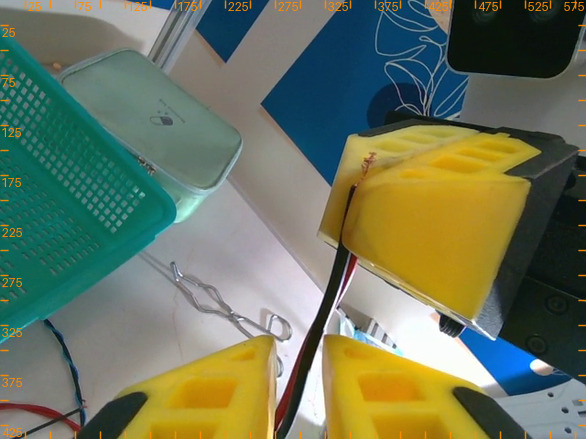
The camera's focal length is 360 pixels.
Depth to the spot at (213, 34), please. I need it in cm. 72.3 centimetres.
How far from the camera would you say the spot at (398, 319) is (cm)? 75.7 centimetres.
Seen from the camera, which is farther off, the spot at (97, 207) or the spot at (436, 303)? The spot at (97, 207).
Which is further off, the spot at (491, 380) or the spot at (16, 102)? The spot at (491, 380).
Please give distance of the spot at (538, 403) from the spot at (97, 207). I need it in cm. 74.6 centimetres.
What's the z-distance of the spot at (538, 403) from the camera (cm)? 59.1 centimetres.
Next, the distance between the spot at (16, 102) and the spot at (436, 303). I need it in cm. 54.6 centimetres.
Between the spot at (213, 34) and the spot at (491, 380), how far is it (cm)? 88.8 centimetres.
